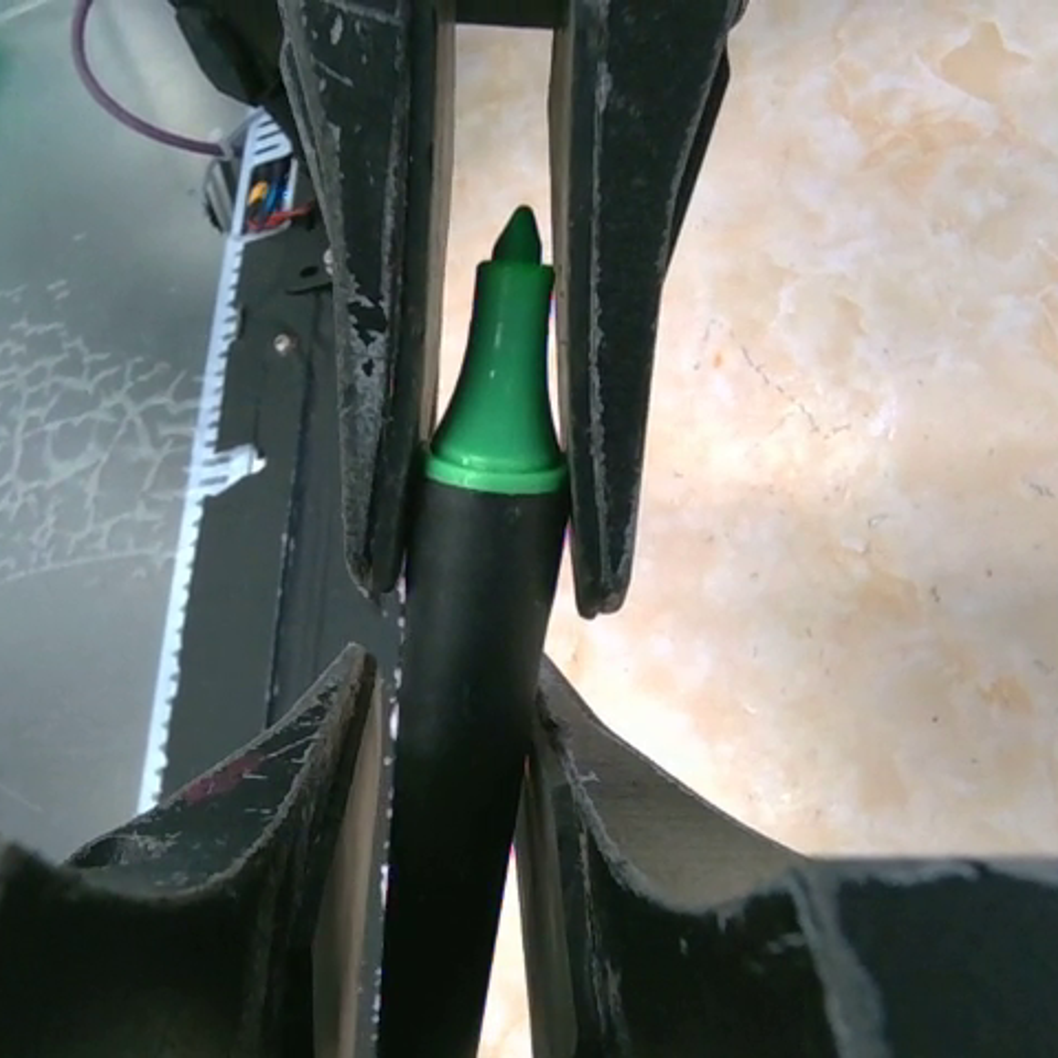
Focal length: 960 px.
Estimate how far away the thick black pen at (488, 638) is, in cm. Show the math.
Physical span ≈ 1.4 cm
Endpoints: (407, 624), (541, 647)
Span in pixels = √((541 − 407)² + (647 − 624)²) = 136 px
Distance = focal length × physical span / span in pixels = 960 × 1.4 / 136 = 9.9 cm
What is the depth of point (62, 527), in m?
0.51
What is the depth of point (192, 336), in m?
0.52
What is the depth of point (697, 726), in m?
0.34
